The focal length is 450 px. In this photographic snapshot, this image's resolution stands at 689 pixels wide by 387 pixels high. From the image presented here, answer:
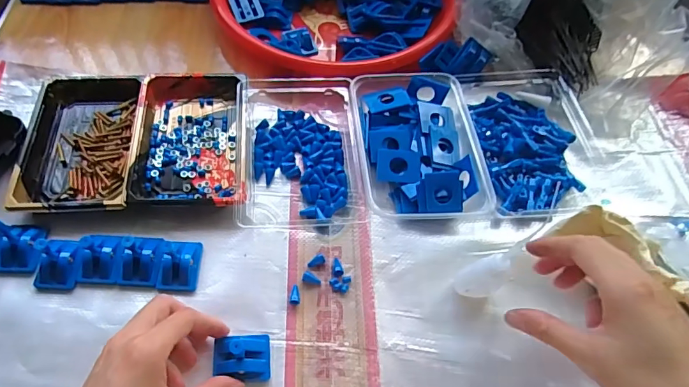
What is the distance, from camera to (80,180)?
0.41 metres

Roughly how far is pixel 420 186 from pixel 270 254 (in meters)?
0.15

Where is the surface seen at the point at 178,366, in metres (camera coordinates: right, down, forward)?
(-0.128, 0.133, 0.334)

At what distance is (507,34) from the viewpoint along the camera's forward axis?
51.7 centimetres

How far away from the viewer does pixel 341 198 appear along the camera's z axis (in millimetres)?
430

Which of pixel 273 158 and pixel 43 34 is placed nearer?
pixel 273 158

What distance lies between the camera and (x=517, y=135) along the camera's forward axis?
18.78 inches

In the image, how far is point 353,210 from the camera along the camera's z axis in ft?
1.41

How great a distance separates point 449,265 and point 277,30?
0.34m

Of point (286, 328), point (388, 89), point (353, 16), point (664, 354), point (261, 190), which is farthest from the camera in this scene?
point (353, 16)

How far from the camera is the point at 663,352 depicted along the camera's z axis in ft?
0.90

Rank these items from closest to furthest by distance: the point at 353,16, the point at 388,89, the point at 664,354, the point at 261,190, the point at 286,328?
1. the point at 664,354
2. the point at 286,328
3. the point at 261,190
4. the point at 388,89
5. the point at 353,16

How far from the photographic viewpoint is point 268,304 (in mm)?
377

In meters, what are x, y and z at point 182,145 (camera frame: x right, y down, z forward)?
(-0.167, -0.050, 0.444)

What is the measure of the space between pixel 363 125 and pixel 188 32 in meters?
0.27

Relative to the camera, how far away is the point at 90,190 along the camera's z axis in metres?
0.41

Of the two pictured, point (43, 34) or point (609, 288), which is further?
point (43, 34)

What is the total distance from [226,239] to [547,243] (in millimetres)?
262

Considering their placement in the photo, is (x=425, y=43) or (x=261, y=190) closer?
(x=261, y=190)

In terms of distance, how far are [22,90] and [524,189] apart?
547 mm

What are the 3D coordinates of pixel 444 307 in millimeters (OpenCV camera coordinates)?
(83, 97, 392)

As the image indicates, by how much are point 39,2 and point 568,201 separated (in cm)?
67.3

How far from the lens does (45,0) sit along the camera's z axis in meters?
0.55
